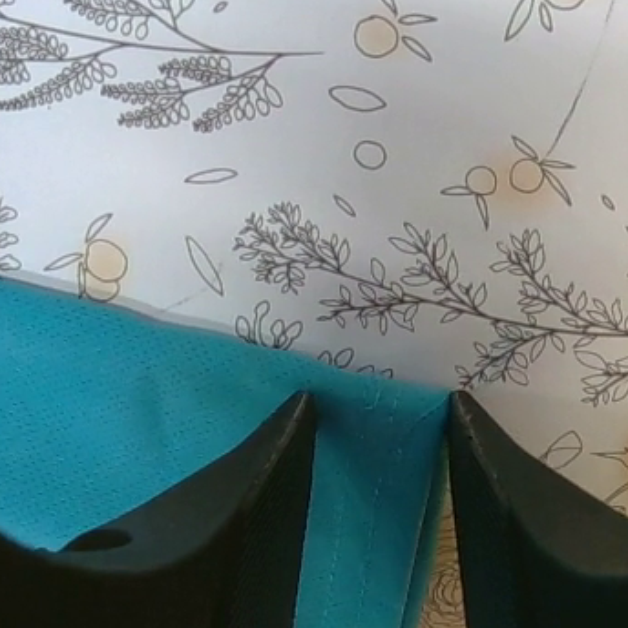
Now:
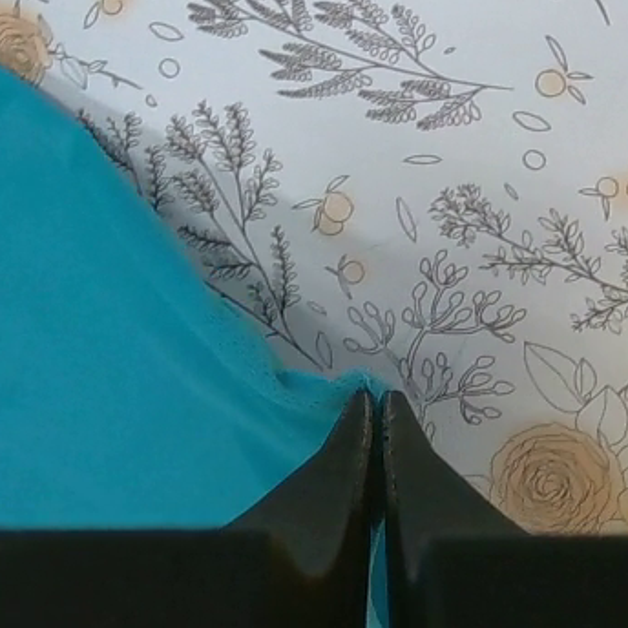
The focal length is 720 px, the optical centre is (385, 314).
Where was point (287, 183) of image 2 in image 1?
[29, 236]
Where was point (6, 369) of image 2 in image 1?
out of view
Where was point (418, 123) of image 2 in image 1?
[195, 123]
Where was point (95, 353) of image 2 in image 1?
out of view
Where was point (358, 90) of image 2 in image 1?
[100, 86]
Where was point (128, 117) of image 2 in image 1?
out of view
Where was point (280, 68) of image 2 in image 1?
out of view
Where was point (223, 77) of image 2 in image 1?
out of view
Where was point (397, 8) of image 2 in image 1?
out of view
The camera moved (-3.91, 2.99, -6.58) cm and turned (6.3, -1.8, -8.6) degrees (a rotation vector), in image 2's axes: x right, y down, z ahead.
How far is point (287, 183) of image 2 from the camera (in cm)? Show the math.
Same point in image 1: (29, 236)
Lens distortion: small
With the camera's turn undone = (29, 236) rotated by (-6.3, 1.8, 8.6) degrees = (69, 266)
Parallax in x = 69 - 287 = -218 px
Pixels from centre = 69 - 385 = -316 px
Depth = (focal length * move right - pixels from centre * move ahead) / parallax = (720 * (-3.91) - (-316) * (-6.58)) / (-218) = (-2815.2 - 2079.28) / (-218) = -4894.48 / (-218) = 22.5 cm
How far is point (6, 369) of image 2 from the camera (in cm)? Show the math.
Same point in image 1: out of view, so can't triangulate
Depth ~ 23.5 cm
